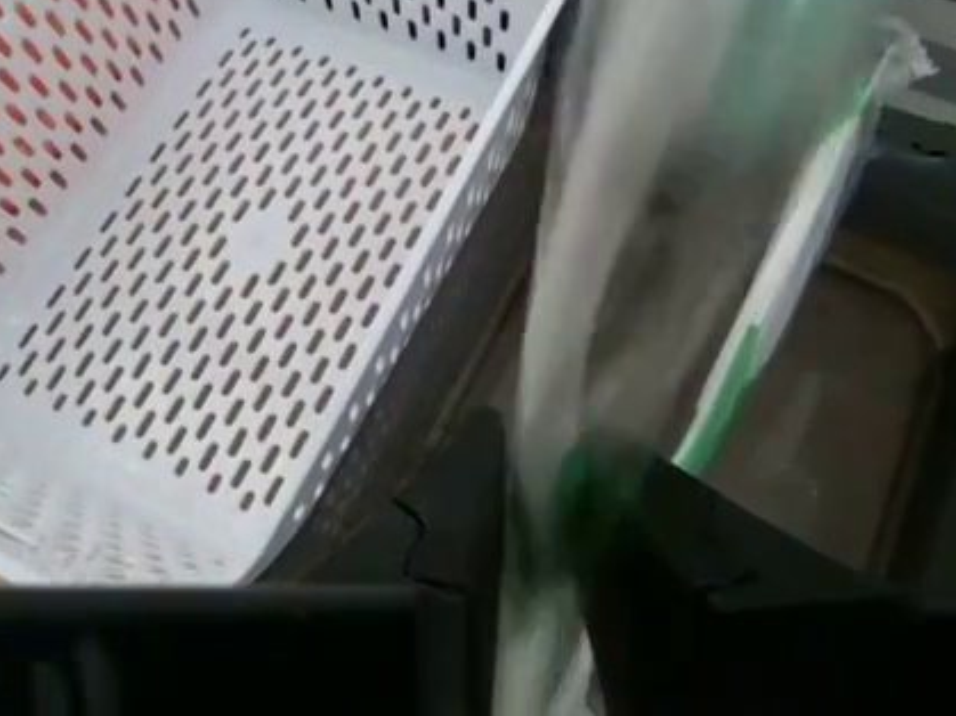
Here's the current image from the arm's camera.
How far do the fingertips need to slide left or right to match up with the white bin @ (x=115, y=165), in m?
0.124 m to the left, more or less.
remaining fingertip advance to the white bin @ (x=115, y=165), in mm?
Close to 153 mm.
